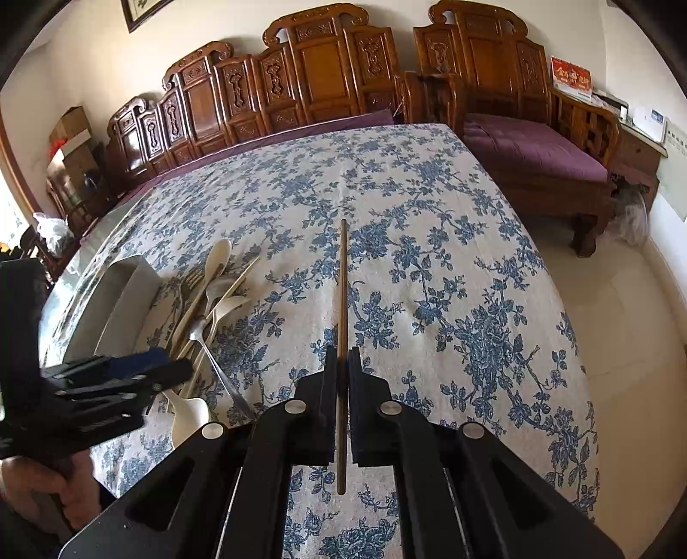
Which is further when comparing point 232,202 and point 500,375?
point 232,202

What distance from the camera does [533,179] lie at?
608 millimetres

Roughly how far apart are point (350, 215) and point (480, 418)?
0.916ft

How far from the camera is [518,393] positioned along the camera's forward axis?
0.530ft

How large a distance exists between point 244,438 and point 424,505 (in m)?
0.055

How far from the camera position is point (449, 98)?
0.625 metres

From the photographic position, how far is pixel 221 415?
0.197 m

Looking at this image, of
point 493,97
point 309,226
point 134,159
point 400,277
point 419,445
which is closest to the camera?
point 419,445

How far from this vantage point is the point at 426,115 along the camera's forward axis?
604mm

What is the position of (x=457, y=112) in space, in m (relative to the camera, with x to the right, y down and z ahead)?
(0.321, -0.495, 0.564)

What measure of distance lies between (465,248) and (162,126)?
182.9 cm

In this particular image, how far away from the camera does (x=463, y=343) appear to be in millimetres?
200

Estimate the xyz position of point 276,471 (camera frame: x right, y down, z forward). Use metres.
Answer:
(-0.016, 0.044, 0.052)

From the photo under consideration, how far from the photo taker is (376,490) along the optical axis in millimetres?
143

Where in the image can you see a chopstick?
(342, 301)

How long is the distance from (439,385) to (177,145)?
178.8 cm

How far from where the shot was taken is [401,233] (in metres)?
0.299

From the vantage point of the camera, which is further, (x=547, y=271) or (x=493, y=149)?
(x=493, y=149)
